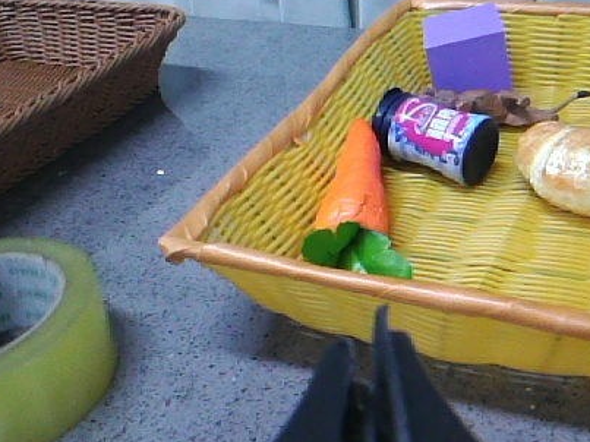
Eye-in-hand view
**Question:** Let me know the depth of the spot at pixel <16, 27>.
(1) 232 millimetres
(2) 131 millimetres
(3) 726 millimetres
(4) 410 millimetres
**Answer:** 3

**Question:** how far away is the spot at pixel <494, 79> from the camera in this shot
(1) 254 millimetres
(2) 531 millimetres
**Answer:** 2

**Question:** In this picture, how far from the camera is the spot at pixel <91, 237>?
(1) 2120 millimetres
(2) 4446 millimetres
(3) 482 millimetres
(4) 1011 millimetres
**Answer:** 3

**Question:** what's the real distance the spot at pixel <54, 151> to the spot at pixel <91, 237>
(1) 59 millimetres
(2) 17 millimetres
(3) 112 millimetres
(4) 32 millimetres
**Answer:** 3

**Question:** What is the range offset of the spot at pixel <72, 38> behind the spot at pixel <334, 92>?
(1) 52 millimetres
(2) 201 millimetres
(3) 102 millimetres
**Answer:** 2

**Question:** which one closer to camera, the spot at pixel <54, 151> or the spot at pixel <91, 233>?
(1) the spot at pixel <91, 233>
(2) the spot at pixel <54, 151>
**Answer:** 1

**Question:** dist the spot at pixel <72, 38> to the spot at pixel <16, 27>?
(1) 146 millimetres
(2) 43 millimetres
(3) 97 millimetres
(4) 65 millimetres
**Answer:** 4

**Question:** Straight-line distance, the spot at pixel <91, 233> to the spot at pixel <334, 92>?
(1) 188 millimetres
(2) 88 millimetres
**Answer:** 1

